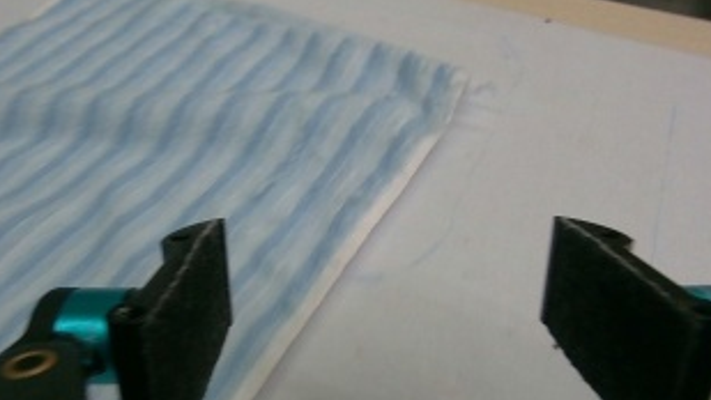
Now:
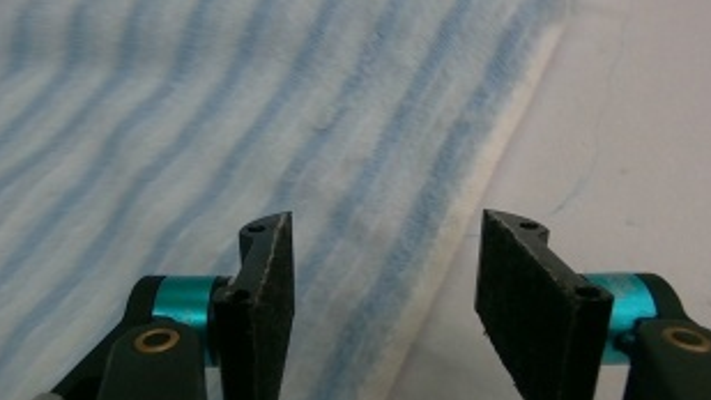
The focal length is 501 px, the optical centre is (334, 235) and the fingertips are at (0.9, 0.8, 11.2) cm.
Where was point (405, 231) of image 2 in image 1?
[300, 270]
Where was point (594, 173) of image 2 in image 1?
[445, 240]
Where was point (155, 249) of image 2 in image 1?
[124, 269]
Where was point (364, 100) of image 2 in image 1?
[290, 178]
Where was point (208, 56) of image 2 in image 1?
[183, 139]
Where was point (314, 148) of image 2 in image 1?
[248, 208]
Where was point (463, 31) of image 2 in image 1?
[366, 135]
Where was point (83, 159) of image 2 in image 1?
[83, 204]
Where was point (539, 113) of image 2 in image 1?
[410, 196]
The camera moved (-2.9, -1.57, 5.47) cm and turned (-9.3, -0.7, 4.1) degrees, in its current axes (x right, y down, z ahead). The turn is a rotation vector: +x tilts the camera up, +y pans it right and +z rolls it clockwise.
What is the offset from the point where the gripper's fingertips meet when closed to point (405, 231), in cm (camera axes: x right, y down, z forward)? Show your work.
In image 1: (300, 270)
Lens distortion: small
With the camera's turn undone = (300, 270) rotated by (9.3, 0.7, -4.1) degrees = (306, 191)
Disparity in x = 306 - 405 = -99 px
Pixels from centre = 306 - 334 = -28 px
Depth = (focal length · move right - pixels from centre · move ahead) / disparity = (501 · (-2.9) - (-28) · 5.47) / (-99) = (-1452.9 - (-153.16)) / (-99) = -1299.74 / (-99) = 13.1 cm
Right of the camera = (x - centre x) · depth / focal length = (405 - 334) · 13.1 / 501 = 1.9 cm
Down from the camera = (y - centre y) · depth / focal length = (231 - 235) · 13.1 / 501 = -0.1 cm
Offset = (right, down, depth) - fingertips = (1.9, -0.1, 13.1) - (0.9, 0.8, 11.2) = (1.0, -0.9, 1.9) cm
Is that point where the fingertips would close? no
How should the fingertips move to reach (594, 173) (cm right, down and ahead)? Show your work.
In image 1: (445, 240)
Lens distortion: small
With the camera's turn undone = (445, 240) rotated by (9.3, 0.7, -4.1) degrees = (450, 150)
Disparity in x = 450 - 594 = -144 px
Pixels from centre = 450 - 334 = 116 px
Depth = (focal length · move right - pixels from centre · move ahead) / disparity = (501 · (-2.9) - 116 · 5.47) / (-144) = (-1452.9 - 634.52) / (-144) = -2087.42 / (-144) = 14.5 cm
Right of the camera = (x - centre x) · depth / focal length = (594 - 334) · 14.5 / 501 = 7.5 cm
Down from the camera = (y - centre y) · depth / focal length = (173 - 235) · 14.5 / 501 = -1.8 cm
Offset = (right, down, depth) - fingertips = (7.5, -1.8, 14.5) - (0.9, 0.8, 11.2) = (6.6, -2.6, 3.3) cm
Is that point where the fingertips would close? no
